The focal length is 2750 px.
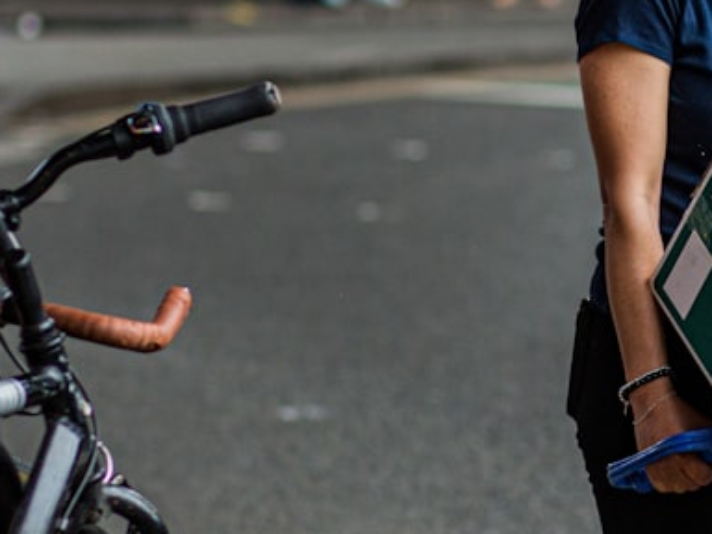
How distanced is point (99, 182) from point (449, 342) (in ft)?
11.1

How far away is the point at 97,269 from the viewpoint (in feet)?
29.7

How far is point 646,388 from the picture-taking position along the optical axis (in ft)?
11.1

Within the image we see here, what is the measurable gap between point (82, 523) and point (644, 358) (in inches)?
29.0

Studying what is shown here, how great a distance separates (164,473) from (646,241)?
10.9 feet

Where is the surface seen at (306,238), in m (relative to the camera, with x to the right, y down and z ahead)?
(-0.18, -0.10, 9.92)

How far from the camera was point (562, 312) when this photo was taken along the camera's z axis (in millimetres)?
8659

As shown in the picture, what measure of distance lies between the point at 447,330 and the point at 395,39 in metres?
8.39

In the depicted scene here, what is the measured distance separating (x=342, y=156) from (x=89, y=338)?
9002mm

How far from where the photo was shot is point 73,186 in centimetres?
1106

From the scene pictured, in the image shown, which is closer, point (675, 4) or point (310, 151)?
point (675, 4)

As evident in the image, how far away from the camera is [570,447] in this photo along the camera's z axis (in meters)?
6.95

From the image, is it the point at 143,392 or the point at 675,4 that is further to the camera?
the point at 143,392

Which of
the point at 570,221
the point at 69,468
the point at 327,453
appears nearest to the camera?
the point at 69,468

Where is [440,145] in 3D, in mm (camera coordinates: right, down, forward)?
(383, -552, 12474)

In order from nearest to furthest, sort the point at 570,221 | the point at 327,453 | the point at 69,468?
the point at 69,468, the point at 327,453, the point at 570,221

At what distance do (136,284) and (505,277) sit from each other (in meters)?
1.28

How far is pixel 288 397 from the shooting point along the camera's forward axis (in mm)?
7406

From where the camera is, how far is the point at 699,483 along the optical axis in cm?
336

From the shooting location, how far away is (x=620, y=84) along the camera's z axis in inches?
135

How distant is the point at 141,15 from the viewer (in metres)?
17.4

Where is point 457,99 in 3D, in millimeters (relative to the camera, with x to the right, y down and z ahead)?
(526, -874, 14297)

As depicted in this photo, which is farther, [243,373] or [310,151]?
[310,151]
